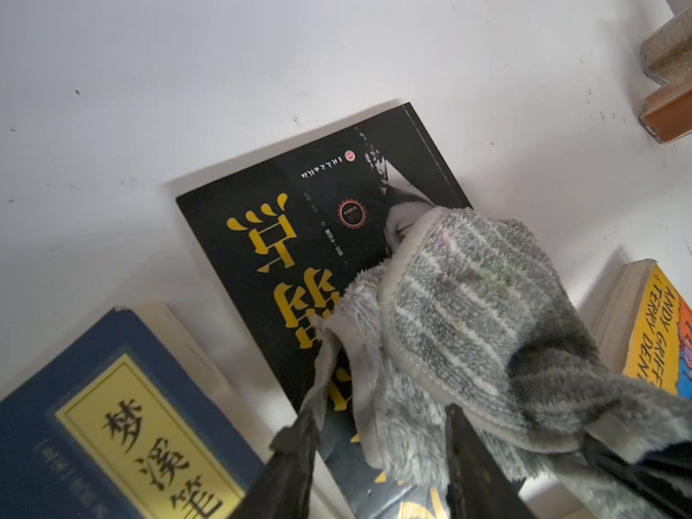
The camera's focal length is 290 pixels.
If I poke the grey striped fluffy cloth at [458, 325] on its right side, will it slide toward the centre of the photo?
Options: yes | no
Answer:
yes
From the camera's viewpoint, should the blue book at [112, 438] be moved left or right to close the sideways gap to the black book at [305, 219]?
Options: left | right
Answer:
right
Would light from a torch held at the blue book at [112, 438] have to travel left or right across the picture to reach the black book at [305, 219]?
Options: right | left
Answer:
right
